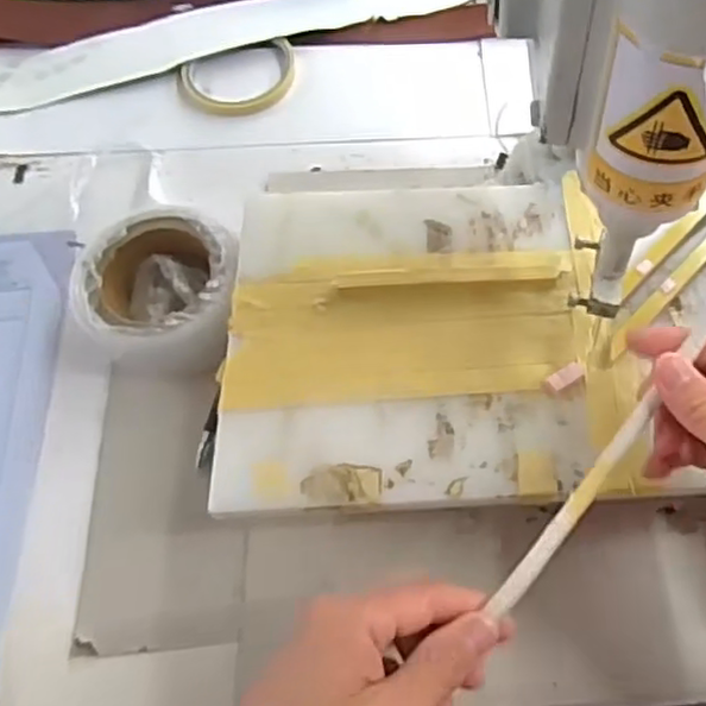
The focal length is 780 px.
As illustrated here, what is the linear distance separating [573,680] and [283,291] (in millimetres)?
270

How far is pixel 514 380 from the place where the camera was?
17.09 inches

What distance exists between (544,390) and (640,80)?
0.220 metres

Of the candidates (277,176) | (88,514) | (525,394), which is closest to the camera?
(525,394)

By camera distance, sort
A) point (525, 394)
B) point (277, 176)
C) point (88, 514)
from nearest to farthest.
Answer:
point (525, 394)
point (88, 514)
point (277, 176)

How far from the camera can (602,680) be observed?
0.426m

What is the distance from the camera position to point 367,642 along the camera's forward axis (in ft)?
1.055

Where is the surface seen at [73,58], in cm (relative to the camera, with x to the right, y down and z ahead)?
(-21.5, -23.3, 63.4)

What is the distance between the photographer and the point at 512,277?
45.3 cm

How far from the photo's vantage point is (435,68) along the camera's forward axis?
599mm

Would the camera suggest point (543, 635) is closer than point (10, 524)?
Yes

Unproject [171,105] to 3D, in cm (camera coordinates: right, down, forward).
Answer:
(-13.5, -19.2, 60.9)

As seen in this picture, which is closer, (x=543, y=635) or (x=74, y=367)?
(x=543, y=635)

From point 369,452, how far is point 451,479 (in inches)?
1.83

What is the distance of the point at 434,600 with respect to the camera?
13.41 inches

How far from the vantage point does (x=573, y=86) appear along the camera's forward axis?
27.0 centimetres

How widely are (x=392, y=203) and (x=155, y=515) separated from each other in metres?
0.231

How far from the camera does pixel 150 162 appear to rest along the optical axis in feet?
1.914

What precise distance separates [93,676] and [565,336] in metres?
0.309

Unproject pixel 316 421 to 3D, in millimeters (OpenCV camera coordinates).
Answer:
(-17, 35, 440)

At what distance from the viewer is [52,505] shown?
0.502 meters

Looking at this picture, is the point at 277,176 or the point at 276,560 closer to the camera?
the point at 276,560
